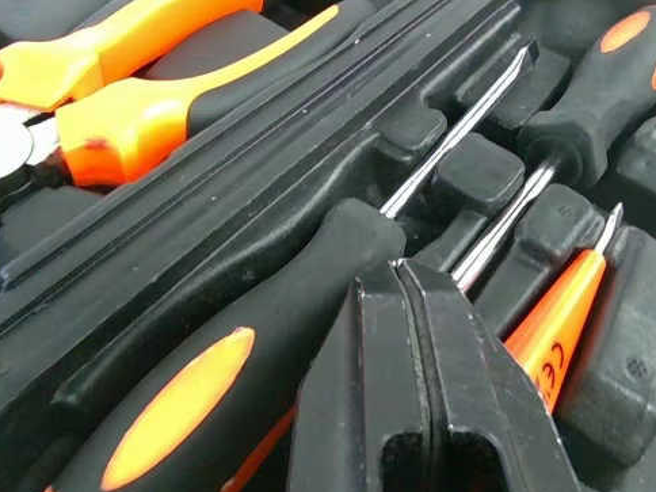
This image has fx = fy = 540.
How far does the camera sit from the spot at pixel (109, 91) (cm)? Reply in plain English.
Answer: In this image, the depth of the spot at pixel (109, 91) is roughly 11.6 cm.
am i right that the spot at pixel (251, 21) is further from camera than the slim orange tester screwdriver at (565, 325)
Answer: yes
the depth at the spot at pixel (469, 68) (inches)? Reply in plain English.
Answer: The distance from the camera to the spot at pixel (469, 68) is 5.9 in.
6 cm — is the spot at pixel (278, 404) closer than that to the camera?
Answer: no
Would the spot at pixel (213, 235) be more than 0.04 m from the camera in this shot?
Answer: yes
